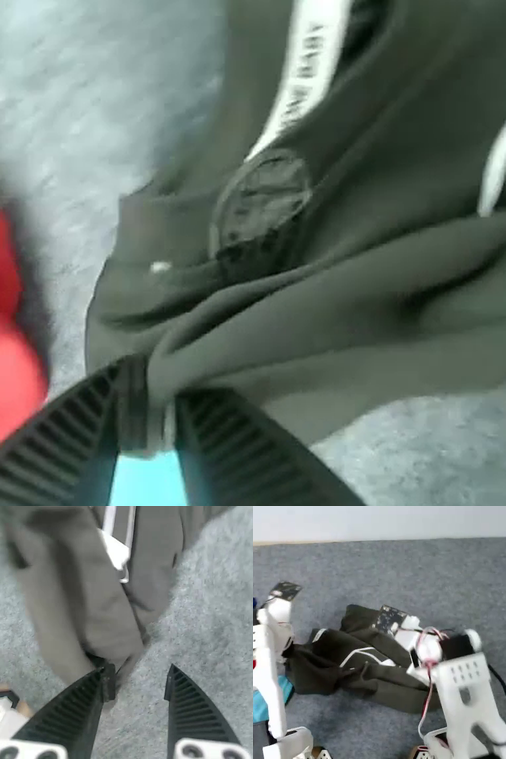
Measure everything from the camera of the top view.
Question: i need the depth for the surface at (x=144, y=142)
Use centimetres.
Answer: 18.7 cm.

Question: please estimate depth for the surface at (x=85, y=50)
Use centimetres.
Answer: 17.9 cm.

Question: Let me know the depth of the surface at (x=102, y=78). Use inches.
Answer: 7.1 in.

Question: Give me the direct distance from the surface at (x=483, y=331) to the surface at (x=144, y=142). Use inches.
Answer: 4.4 in.

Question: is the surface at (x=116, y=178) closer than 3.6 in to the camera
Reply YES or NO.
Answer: NO.

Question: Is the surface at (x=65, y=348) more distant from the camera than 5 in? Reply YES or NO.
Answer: YES.

